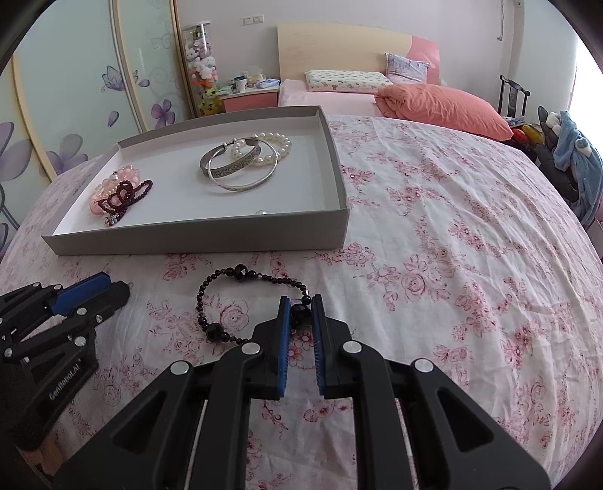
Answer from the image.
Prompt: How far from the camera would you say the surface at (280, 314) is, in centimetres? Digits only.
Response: 10.1

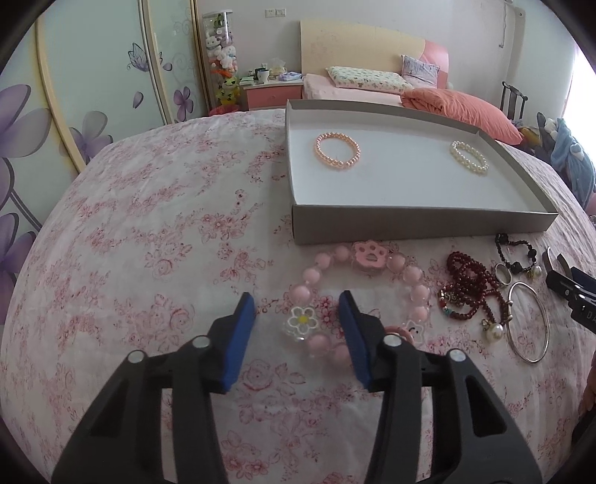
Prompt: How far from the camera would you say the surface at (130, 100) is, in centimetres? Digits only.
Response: 73.8

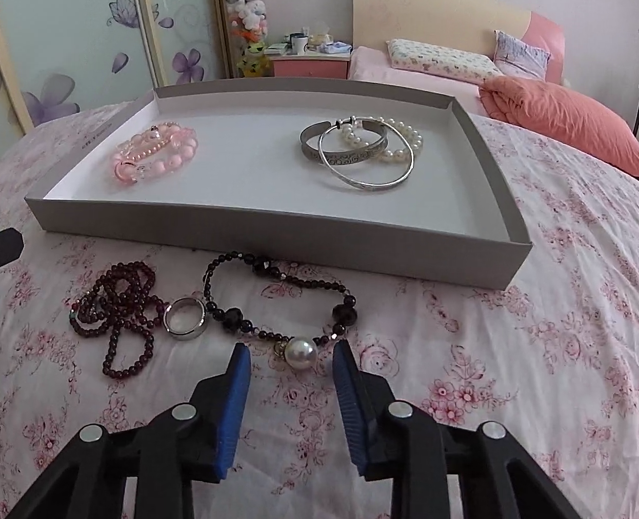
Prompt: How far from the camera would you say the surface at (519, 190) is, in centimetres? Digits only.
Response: 21.7

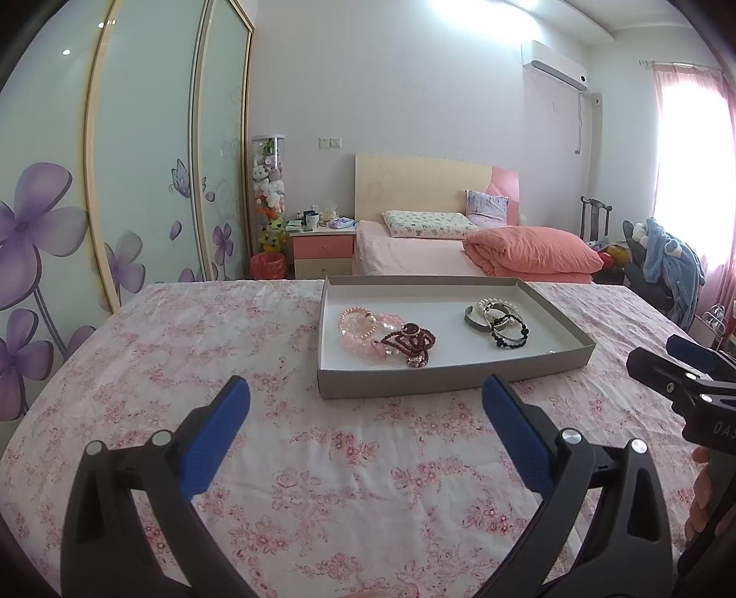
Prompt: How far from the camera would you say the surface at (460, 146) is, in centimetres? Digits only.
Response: 205.0

